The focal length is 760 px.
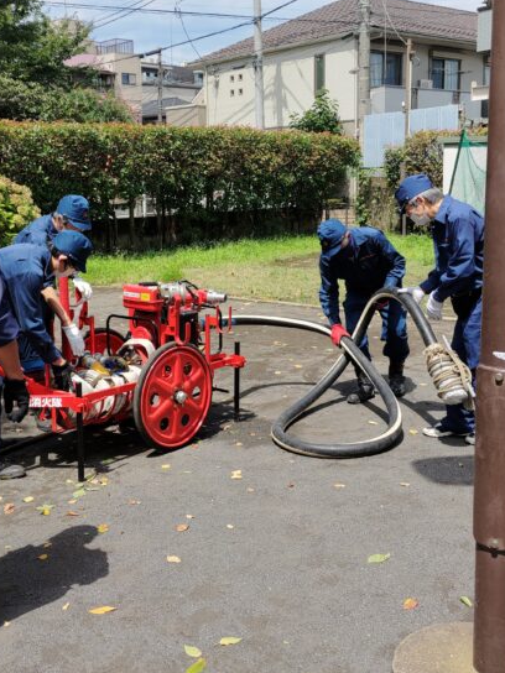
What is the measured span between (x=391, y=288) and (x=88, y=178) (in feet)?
40.2

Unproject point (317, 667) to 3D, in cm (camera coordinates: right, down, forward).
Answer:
(25, 129, 307)

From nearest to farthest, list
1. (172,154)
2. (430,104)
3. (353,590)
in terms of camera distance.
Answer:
(353,590)
(172,154)
(430,104)

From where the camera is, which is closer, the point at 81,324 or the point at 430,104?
the point at 81,324

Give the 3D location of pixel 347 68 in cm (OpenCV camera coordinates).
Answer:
(373, -1058, 2972)

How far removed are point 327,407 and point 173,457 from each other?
70.6 inches

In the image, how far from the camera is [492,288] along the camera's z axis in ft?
8.58

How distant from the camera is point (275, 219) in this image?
2126cm

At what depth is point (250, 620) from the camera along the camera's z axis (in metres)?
3.39

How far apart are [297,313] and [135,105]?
173ft

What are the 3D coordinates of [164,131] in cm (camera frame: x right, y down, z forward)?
(-211, -488, 1775)

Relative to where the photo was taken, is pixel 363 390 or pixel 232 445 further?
pixel 363 390

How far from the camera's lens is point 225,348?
8707mm

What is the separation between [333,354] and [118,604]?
536cm

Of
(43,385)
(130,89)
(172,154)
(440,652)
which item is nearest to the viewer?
(440,652)

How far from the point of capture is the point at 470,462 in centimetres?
532

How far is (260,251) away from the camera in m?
18.2

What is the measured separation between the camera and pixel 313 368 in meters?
7.95

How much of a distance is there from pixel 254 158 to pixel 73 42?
14353 millimetres

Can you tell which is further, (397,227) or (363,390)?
(397,227)

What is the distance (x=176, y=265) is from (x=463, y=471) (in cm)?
1119

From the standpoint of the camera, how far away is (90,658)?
311 centimetres

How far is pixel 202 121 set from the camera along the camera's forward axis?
1608 inches
